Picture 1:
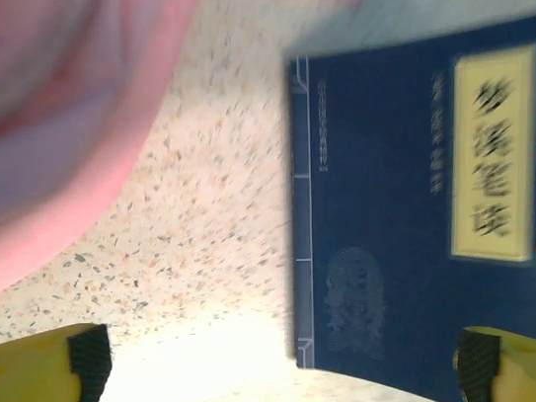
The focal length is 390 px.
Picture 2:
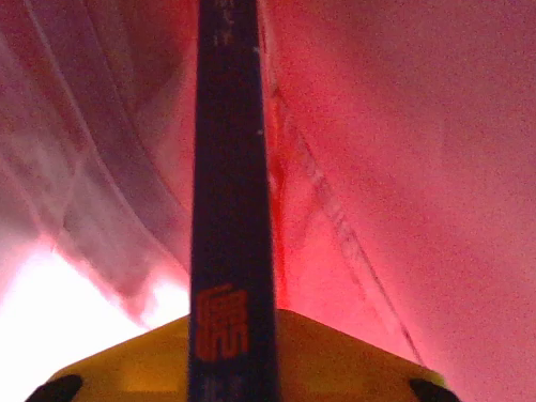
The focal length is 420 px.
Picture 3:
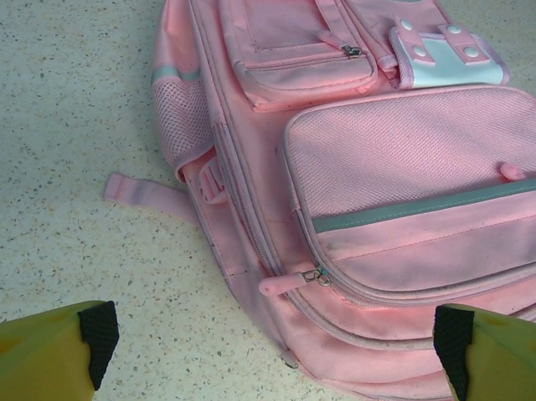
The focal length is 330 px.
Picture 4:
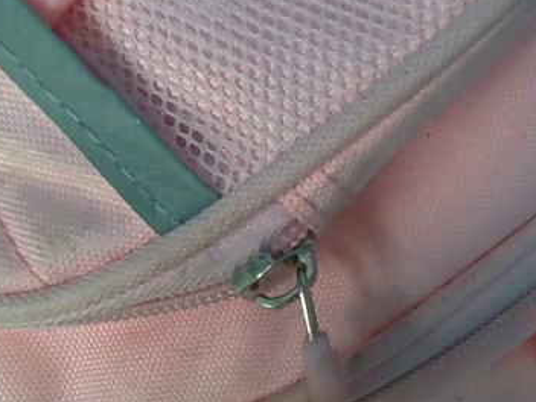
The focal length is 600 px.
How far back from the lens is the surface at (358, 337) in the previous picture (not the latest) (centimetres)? 19.4
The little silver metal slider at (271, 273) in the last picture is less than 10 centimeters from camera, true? Yes.
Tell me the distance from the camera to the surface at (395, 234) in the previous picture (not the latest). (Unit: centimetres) 20.8
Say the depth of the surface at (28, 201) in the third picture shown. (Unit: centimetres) 27.4
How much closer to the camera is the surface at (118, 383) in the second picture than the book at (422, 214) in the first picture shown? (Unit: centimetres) 12.3
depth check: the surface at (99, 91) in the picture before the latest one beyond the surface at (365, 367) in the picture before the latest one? Yes.
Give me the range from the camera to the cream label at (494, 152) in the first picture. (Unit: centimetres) 16.9
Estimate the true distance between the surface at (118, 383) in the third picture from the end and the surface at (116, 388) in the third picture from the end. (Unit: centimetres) 0.3
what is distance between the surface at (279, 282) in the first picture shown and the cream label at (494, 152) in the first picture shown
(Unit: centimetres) 13.5
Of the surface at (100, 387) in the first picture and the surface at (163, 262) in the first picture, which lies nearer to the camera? surface at (100, 387) in the first picture
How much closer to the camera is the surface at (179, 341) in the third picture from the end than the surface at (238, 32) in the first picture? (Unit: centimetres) 13.7
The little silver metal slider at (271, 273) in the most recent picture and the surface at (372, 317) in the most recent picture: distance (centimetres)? 2.2
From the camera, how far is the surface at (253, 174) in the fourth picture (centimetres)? 8.1
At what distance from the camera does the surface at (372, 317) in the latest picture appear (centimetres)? 9.7
